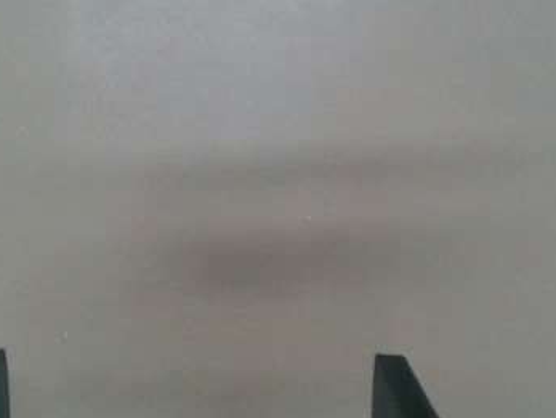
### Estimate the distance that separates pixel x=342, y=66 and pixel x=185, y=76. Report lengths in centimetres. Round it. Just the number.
14

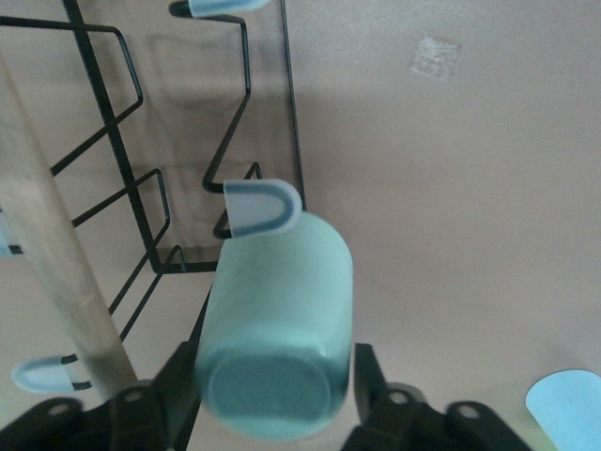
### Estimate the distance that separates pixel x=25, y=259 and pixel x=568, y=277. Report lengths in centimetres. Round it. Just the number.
47

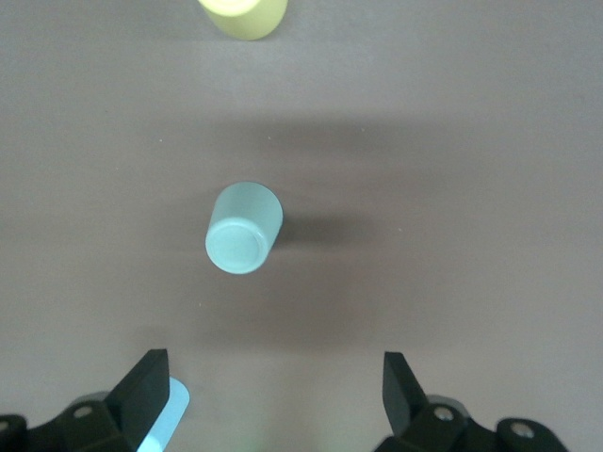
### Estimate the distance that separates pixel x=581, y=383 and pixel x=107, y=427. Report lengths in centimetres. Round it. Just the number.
61

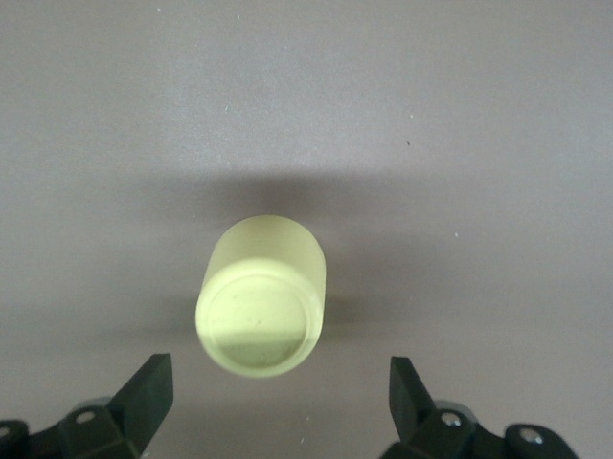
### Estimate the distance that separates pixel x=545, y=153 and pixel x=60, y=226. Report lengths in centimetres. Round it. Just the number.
32

